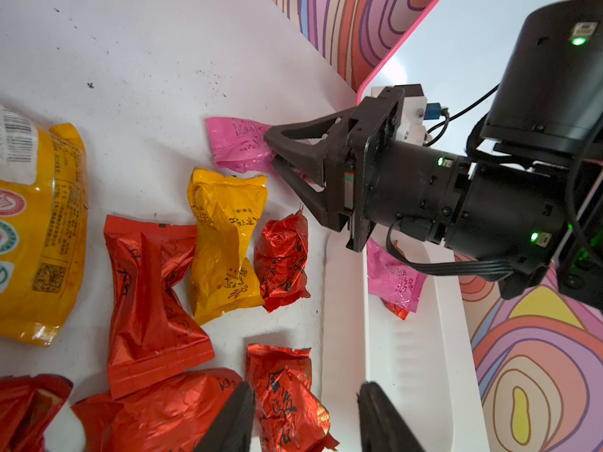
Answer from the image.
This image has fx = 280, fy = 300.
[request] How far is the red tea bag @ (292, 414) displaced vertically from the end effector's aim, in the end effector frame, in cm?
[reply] down 10.0 cm
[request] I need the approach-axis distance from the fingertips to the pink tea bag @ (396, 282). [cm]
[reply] roughly 20.8 cm
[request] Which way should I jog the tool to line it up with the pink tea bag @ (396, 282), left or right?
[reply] right
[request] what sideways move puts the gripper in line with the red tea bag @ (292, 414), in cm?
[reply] left 0.9 cm
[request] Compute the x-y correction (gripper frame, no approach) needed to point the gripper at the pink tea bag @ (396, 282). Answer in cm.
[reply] right 10.7 cm / down 9.9 cm
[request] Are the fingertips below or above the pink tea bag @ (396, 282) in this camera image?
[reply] below
